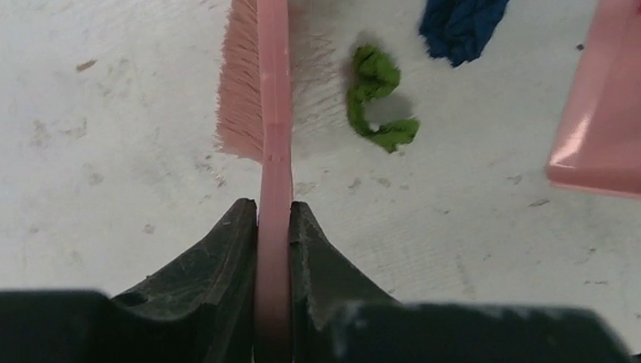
Looking at this photo, is the green paper scrap at (374,92) or the pink brush at (268,83) farther from where the picture was taken?
the green paper scrap

Of the surface at (616,223) and the surface at (136,82), which sits deeper in the scene?
the surface at (616,223)

I'd like the distance from the camera to the surface at (496,208).
about 30.3 centimetres

In this image, which is closer: the surface at (205,197) or the surface at (75,26)?
the surface at (75,26)

Depth reading at the surface at (410,136)?
about 27.2 centimetres

Depth reading at the surface at (203,120)?
about 27.0 centimetres

What's the distance between the surface at (616,223) and the pink brush at (268,83)?
about 26.3 centimetres

Can you measure the surface at (75,26) to the green paper scrap at (374,92)?
about 16.4 centimetres

